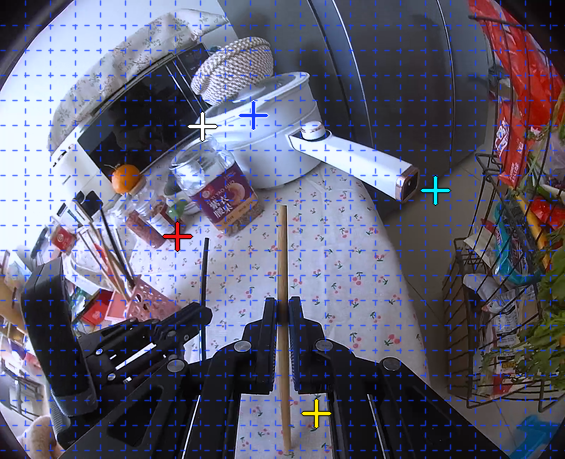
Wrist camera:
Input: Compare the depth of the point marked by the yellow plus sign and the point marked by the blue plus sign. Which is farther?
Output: The point marked by the blue plus sign
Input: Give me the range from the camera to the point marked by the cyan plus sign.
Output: ~0.622 meters
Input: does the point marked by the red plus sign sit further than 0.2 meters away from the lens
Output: Yes
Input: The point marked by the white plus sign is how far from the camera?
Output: ~0.319 meters
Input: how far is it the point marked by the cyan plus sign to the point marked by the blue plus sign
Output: ~0.681 meters
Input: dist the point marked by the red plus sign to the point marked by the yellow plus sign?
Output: ~0.424 meters
